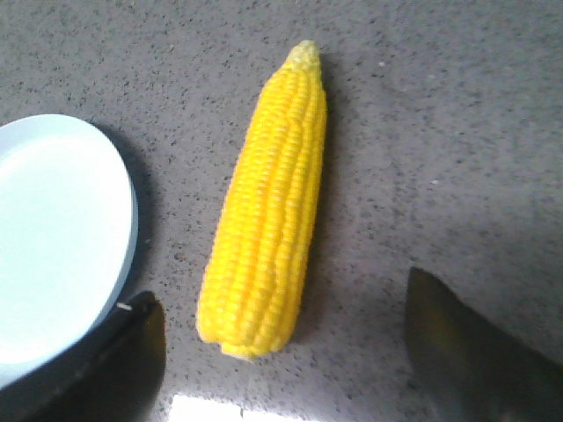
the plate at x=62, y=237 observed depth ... 30 cm
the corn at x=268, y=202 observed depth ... 22 cm
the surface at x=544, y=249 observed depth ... 22 cm
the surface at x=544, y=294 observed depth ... 21 cm
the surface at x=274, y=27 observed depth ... 32 cm
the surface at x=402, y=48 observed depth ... 28 cm
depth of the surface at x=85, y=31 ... 37 cm
